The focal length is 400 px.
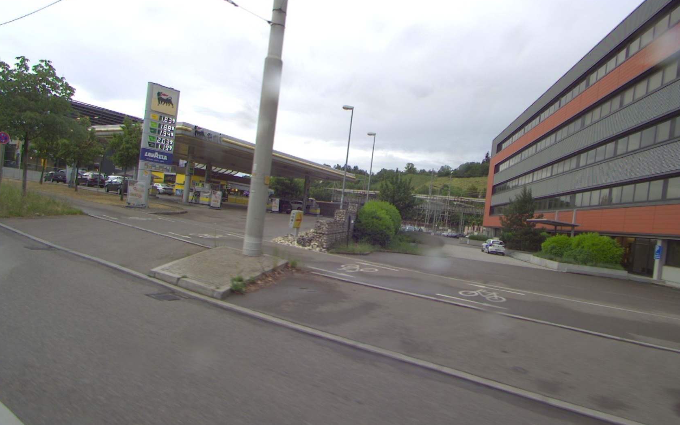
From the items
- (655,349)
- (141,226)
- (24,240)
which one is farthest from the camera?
(141,226)

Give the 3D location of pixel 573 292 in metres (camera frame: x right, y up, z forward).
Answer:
(7.06, -2.34, 11.72)

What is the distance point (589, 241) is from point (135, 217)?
30.6 m

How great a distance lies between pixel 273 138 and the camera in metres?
10.5

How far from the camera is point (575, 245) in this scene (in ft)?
101

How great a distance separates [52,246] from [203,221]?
39.0 ft

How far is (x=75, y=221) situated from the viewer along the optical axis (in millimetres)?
15130

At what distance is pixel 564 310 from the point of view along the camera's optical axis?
838cm

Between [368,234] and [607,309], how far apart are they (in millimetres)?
14533

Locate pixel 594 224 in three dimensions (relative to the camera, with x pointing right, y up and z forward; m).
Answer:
(22.56, -0.99, 34.36)

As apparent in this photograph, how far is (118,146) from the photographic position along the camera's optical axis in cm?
2748

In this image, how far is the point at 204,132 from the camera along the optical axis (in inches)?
1260

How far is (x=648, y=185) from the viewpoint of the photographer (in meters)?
31.7

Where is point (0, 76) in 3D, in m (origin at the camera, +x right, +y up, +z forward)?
(-13.13, 5.05, 16.41)

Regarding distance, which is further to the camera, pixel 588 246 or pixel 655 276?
pixel 588 246

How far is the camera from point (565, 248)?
31548mm

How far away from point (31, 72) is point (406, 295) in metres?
17.5

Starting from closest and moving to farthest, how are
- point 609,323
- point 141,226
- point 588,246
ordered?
point 609,323 < point 141,226 < point 588,246

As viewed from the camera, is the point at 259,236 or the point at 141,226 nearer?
the point at 259,236

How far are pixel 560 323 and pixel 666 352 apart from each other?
1563 mm

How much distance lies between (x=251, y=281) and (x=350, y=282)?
231 centimetres

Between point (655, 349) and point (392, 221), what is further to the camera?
point (392, 221)

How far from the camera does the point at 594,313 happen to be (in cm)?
829
